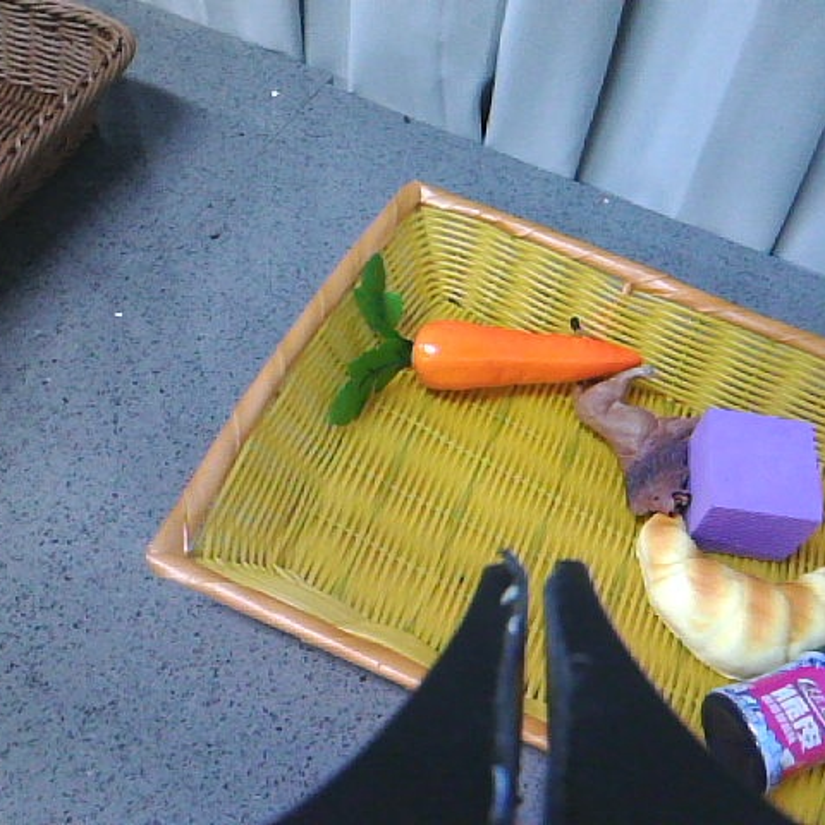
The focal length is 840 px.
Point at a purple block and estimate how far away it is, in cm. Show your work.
Location: (755, 480)
Edge pixels: (752, 555), (759, 414)
Size in pixels = √((759 - 752)² + (555 - 414)²) = 141 px
Actual size ≈ 7.7 cm
Distance = focal length · actual size / size in pixels = 840 · 7.7 / 141 = 45.9 cm
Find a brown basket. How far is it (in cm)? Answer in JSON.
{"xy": [48, 55], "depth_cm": 56.9}
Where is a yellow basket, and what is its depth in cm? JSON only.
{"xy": [354, 533], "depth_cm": 43.7}
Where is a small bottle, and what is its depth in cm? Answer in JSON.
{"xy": [820, 708], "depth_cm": 38.1}
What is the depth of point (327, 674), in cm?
40.5
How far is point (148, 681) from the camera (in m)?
0.389
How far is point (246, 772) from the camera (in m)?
0.375
